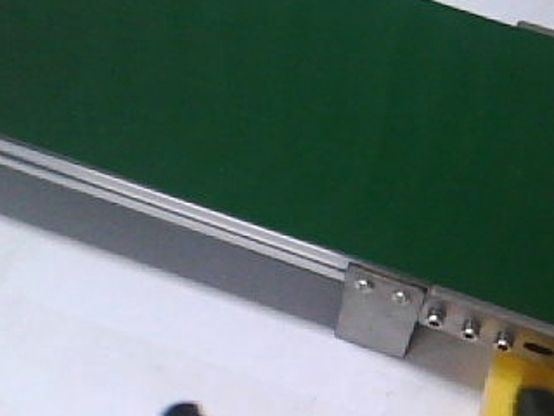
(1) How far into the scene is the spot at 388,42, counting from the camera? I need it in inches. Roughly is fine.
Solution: 15 inches
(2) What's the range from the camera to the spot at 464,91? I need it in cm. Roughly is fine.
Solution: 38 centimetres
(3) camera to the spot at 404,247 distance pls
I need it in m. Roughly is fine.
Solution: 0.34 metres
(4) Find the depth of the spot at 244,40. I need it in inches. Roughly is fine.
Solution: 15 inches
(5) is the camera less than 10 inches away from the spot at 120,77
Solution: Nope
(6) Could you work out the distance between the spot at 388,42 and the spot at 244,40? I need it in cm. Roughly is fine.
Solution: 7 centimetres
